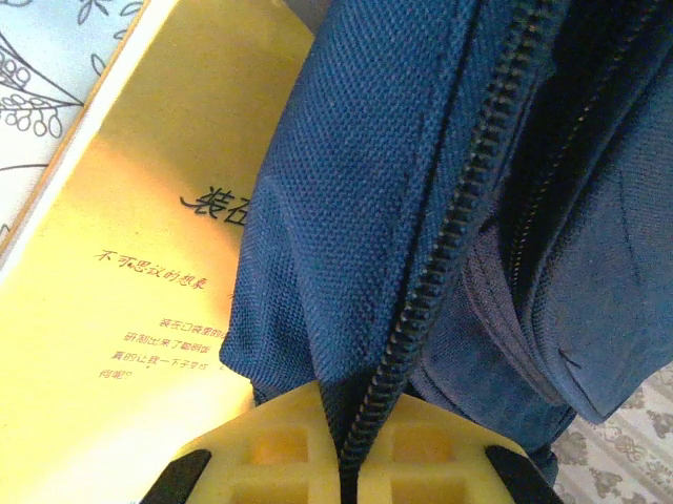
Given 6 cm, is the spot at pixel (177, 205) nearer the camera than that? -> No.
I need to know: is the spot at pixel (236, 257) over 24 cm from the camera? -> No.
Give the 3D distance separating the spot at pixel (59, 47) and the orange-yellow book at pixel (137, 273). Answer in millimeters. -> 58
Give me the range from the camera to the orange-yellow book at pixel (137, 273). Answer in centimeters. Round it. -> 12
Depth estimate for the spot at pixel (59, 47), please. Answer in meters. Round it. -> 0.09
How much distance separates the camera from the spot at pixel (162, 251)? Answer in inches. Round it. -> 5
